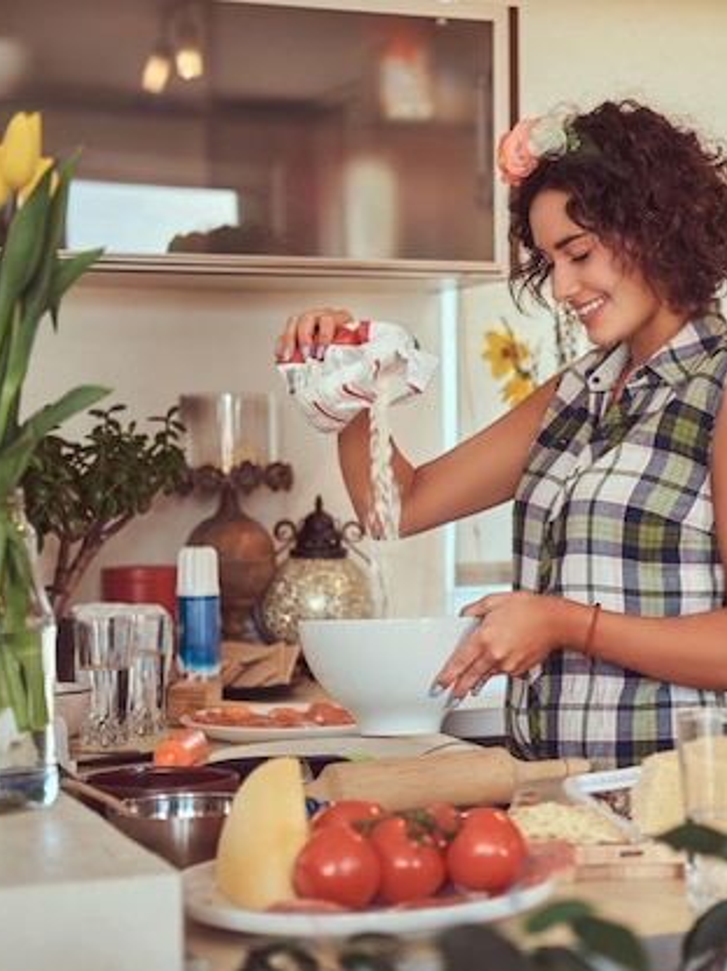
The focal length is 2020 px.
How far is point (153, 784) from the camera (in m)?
1.77
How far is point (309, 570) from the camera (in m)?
3.40
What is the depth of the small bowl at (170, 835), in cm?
149.8
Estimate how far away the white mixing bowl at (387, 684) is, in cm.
201.0
